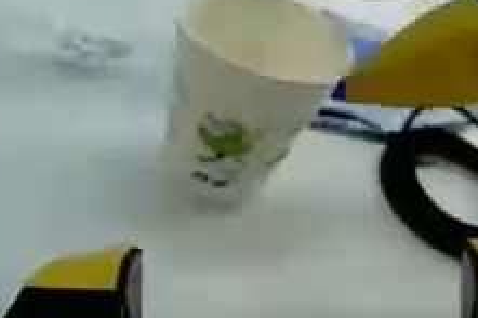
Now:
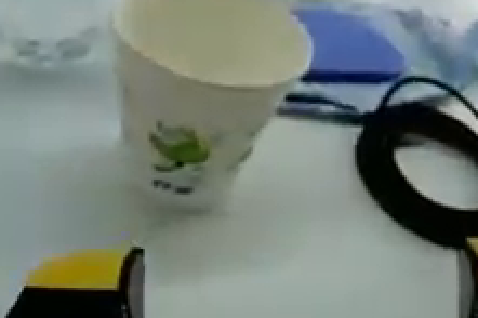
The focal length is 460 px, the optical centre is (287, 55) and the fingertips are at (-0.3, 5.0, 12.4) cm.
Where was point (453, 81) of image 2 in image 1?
[472, 110]
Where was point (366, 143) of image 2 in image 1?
[389, 159]
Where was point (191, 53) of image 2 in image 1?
[248, 48]
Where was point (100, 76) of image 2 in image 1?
[143, 77]
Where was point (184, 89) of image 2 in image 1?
[240, 81]
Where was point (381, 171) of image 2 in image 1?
[402, 185]
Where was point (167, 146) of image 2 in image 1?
[213, 137]
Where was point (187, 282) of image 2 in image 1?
[215, 275]
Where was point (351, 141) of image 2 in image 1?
[375, 156]
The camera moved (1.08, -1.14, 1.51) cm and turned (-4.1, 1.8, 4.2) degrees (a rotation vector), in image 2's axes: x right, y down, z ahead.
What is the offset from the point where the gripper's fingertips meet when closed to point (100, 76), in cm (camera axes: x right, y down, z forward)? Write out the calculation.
In image 1: (143, 77)
Lens distortion: too large to triangulate
Estimated depth ~ 23.6 cm
Right of the camera ~ -10.2 cm
Down from the camera ~ 1.1 cm
From the fingertips = (right, down, depth) - fingertips = (-10.2, 1.1, 23.6) - (-0.3, 5.0, 12.4) = (-9.9, -3.9, 11.2) cm
Between the fingers? no
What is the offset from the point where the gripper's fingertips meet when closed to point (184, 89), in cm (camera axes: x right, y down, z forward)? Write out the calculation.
In image 1: (240, 81)
Lens distortion: small
With the camera's turn undone = (240, 81) rotated by (4.1, -1.8, -4.2) degrees = (226, 52)
Shift in x = 226 - 184 = 42 px
Pixels from centre = 226 - 287 = -61 px
Depth = (focal length * move right - pixels from centre * move ahead) / shift = (460 * 1.08 - (-61) * 1.51) / 42 = (496.8 - (-92.11)) / 42 = 588.91 / 42 = 14.0 cm
Right of the camera = (x - centre x) * depth / focal length = (184 - 287) * 14.0 / 460 = -3.1 cm
Down from the camera = (y - centre y) * depth / focal length = (89 - 55) * 14.0 / 460 = 1.0 cm
From the fingertips = (right, down, depth) - fingertips = (-3.1, 1.0, 14.0) - (-0.3, 5.0, 12.4) = (-2.8, -4.0, 1.6) cm
Between the fingers? no
